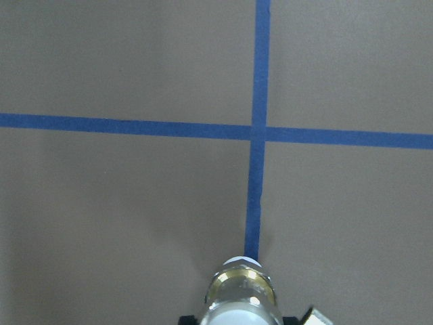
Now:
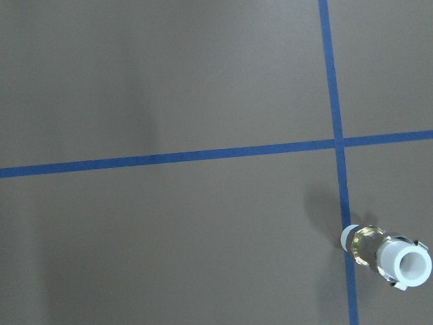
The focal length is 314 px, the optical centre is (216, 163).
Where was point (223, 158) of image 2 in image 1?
[75, 131]
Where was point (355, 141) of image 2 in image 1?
[285, 135]
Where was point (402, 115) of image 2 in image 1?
[371, 102]
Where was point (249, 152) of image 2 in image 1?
[115, 127]
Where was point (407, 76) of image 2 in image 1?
[392, 37]
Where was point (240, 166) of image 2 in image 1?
[99, 148]
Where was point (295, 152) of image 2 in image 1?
[186, 138]
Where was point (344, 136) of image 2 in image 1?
[267, 124]
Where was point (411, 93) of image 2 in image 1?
[393, 67]
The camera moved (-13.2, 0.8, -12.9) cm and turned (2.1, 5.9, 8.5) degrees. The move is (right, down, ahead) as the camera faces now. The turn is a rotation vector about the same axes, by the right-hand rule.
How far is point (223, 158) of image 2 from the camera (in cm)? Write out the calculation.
Match in image 1: (75, 131)
Lens distortion: small
Corrected for the turn = (75, 131) rotated by (-2.1, -5.9, -8.5) degrees = (32, 166)
Shift in x = 32 - 223 = -191 px
Pixels from centre = 32 - 216 = -184 px
Depth = (focal length * move right - pixels from centre * move ahead) / shift = (314 * (-13.2) - (-184) * (-12.9)) / (-191) = (-4144.8 - 2373.6) / (-191) = -6518.4 / (-191) = 34.1 cm
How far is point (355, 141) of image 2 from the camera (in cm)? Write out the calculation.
Match in image 1: (285, 135)
Lens distortion: small
Corrected for the turn = (285, 135) rotated by (-2.1, -5.9, -8.5) degrees = (248, 140)
Shift in x = 248 - 355 = -107 px
Pixels from centre = 248 - 216 = 32 px
Depth = (focal length * move right - pixels from centre * move ahead) / shift = (314 * (-13.2) - 32 * (-12.9)) / (-107) = (-4144.8 - (-412.8)) / (-107) = -3732 / (-107) = 34.9 cm
